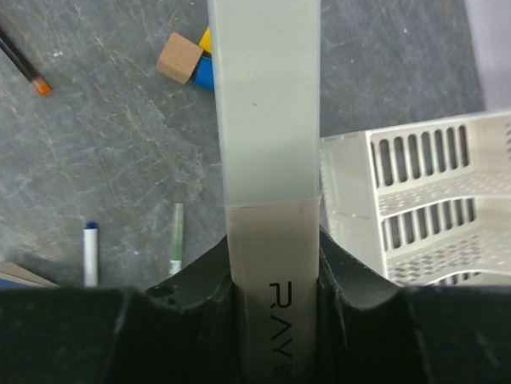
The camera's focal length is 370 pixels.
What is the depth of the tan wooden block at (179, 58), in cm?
29.8
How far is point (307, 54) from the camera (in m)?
0.076
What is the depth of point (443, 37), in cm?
49.7
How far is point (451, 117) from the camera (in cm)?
49.3
